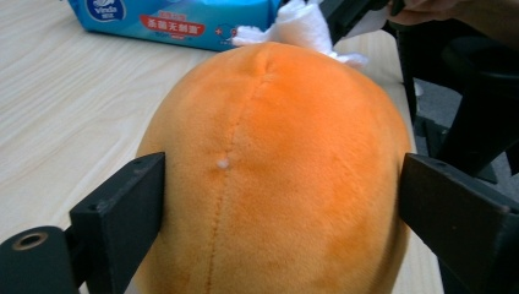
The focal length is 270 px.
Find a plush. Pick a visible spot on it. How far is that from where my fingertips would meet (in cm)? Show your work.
Where the fingertips would meet: pixel (282, 164), depth ~ 11.4 cm
Plush: pixel (276, 129), depth ~ 7.7 cm
Forward = object depth - fingertip depth = 7.7 - 11.4 = -3.7 cm
Right of the fingertips ~ -0.5 cm
Down from the fingertips ~ -1.3 cm
Total distance = sqrt(forward**2 + right**2 + down**2) = sqrt((-3.7)**2 + (-0.5)**2 + (-1.3)**2) = 4.0 cm
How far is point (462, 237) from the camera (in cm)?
6.3
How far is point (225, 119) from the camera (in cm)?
8.0
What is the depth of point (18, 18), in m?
0.267
